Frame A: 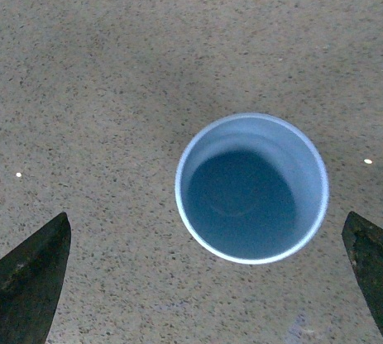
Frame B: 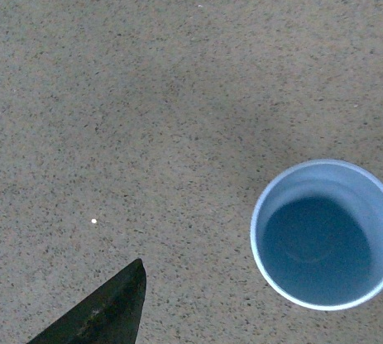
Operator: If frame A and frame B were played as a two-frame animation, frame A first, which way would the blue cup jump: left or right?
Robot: right
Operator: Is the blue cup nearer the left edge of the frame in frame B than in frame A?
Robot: no
